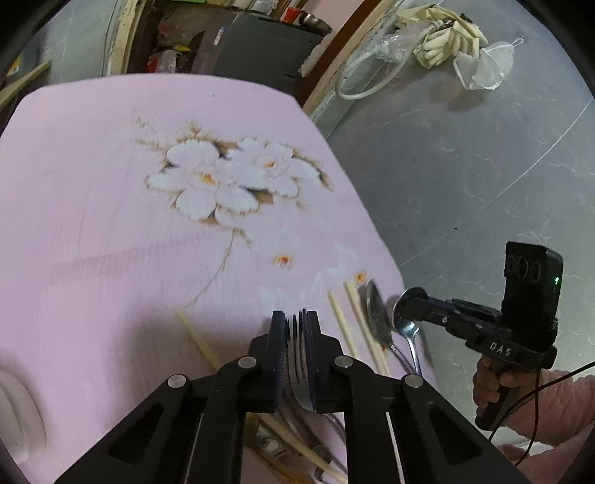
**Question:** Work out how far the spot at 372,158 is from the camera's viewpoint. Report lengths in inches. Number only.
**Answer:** 28

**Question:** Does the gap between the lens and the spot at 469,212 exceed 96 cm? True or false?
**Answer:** False.

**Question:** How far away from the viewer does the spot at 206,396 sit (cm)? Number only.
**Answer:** 6

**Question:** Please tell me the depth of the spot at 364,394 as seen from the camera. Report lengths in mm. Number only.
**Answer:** 60

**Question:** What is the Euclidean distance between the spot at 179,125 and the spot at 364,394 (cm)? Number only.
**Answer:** 26

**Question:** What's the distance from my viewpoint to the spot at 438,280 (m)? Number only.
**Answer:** 0.57

